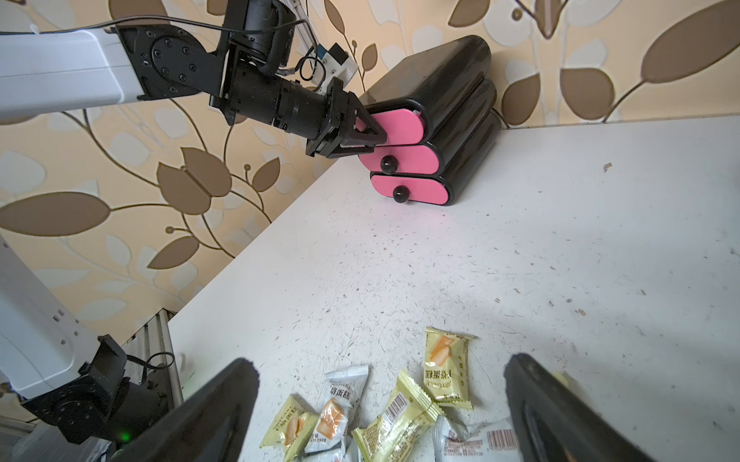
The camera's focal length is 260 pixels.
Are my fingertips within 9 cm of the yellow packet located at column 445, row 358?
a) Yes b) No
b
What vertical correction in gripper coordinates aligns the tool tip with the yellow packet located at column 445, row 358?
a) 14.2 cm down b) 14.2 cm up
a
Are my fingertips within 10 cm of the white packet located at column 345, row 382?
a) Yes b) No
b
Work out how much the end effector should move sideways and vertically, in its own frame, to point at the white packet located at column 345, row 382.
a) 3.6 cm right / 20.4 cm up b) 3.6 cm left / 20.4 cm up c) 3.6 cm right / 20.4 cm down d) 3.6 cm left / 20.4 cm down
d
